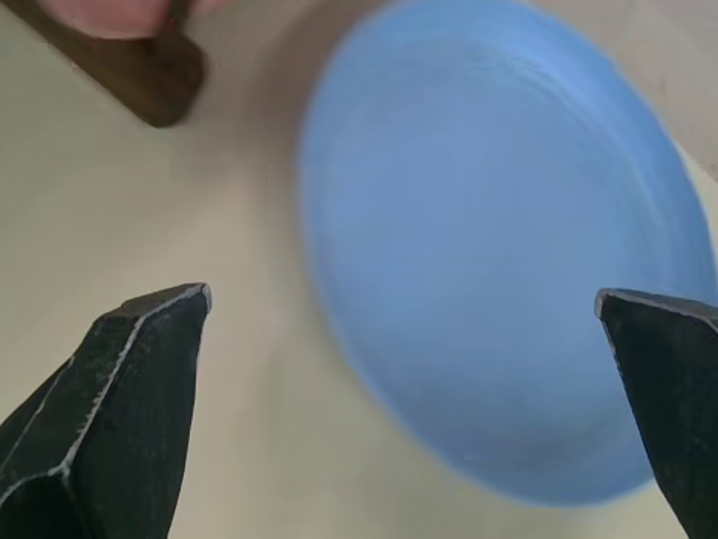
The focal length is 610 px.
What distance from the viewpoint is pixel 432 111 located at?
234mm

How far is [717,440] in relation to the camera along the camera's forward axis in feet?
0.243

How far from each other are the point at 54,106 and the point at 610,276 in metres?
0.224

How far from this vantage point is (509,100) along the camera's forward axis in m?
0.259

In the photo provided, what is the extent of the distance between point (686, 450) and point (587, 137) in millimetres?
221

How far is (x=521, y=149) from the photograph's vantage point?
0.855 ft

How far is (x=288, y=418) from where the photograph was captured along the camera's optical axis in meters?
0.181

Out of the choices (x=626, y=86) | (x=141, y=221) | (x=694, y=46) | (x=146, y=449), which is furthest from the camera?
(x=694, y=46)

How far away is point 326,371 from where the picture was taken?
0.626 feet

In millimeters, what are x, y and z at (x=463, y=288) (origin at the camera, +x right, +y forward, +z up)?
(38, 220, -7)

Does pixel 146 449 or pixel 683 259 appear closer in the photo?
pixel 146 449

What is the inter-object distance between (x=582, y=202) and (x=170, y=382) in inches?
9.03

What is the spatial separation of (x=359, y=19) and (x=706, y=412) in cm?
20.7

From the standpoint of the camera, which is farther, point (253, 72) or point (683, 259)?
point (683, 259)

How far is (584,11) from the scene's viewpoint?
330 mm

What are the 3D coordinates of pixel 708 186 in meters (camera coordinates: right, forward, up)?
(0.190, 0.326, 0.046)

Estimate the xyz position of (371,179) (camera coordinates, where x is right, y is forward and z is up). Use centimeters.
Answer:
(0.4, 21.0, 3.1)

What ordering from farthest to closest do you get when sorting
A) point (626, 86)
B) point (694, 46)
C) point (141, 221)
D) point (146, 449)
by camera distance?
point (694, 46) > point (626, 86) > point (141, 221) > point (146, 449)

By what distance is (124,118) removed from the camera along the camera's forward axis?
0.606ft

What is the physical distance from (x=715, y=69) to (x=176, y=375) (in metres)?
0.421

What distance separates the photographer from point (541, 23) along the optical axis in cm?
25.8

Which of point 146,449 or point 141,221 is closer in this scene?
point 146,449

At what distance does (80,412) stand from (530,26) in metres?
0.250
